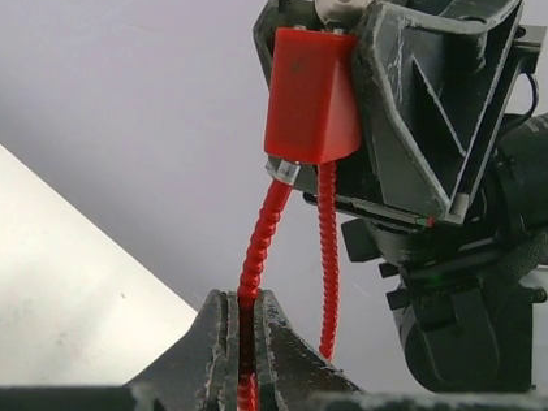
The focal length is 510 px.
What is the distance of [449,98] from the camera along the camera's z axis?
0.19 m

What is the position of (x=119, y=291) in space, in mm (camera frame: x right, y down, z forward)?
(-145, 81, 465)

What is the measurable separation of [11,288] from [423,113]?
324 mm

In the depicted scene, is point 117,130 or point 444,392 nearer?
point 444,392

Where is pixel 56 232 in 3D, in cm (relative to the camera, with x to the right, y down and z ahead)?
(-20.1, 2.5, 46.1)

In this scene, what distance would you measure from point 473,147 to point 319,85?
0.303 ft

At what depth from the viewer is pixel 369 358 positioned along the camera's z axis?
63.7 cm

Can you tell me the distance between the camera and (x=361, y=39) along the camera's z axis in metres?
0.12

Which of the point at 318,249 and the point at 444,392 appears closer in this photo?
the point at 444,392

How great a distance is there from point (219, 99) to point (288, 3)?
0.42 metres

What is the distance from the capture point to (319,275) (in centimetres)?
60.1

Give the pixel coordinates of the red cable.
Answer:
(259, 234)

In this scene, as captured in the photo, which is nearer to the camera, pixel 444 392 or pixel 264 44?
pixel 264 44

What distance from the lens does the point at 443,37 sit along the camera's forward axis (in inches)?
6.51

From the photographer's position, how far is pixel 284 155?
12.7 cm

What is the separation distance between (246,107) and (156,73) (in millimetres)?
100

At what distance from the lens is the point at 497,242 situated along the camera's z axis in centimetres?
26.9

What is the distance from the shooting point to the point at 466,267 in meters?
0.27
